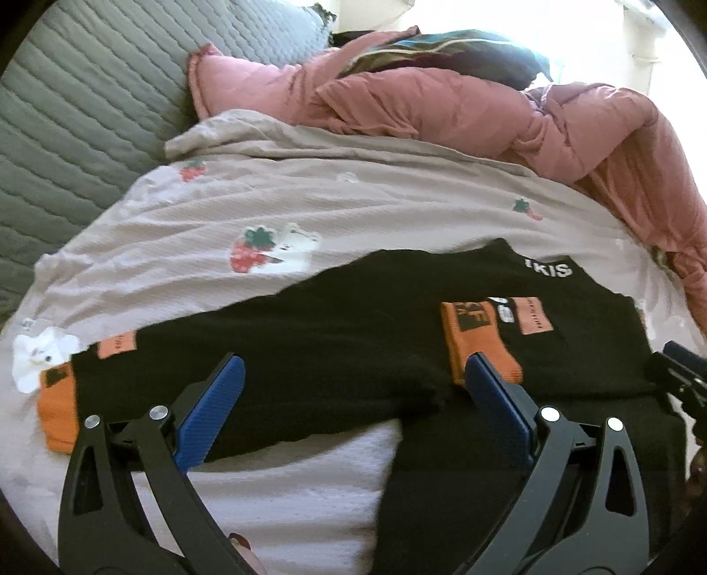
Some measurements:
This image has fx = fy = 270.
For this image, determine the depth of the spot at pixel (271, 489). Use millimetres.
Somewhere near 114 mm.
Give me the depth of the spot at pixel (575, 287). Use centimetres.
I'd estimate 27.0 cm.
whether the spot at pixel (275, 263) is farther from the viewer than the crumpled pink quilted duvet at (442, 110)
no
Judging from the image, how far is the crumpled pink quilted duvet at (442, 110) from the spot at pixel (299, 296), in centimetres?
Looks like 43.6 cm.
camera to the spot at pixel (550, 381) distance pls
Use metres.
It's about 0.164 m away.
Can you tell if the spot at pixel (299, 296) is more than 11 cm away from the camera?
yes
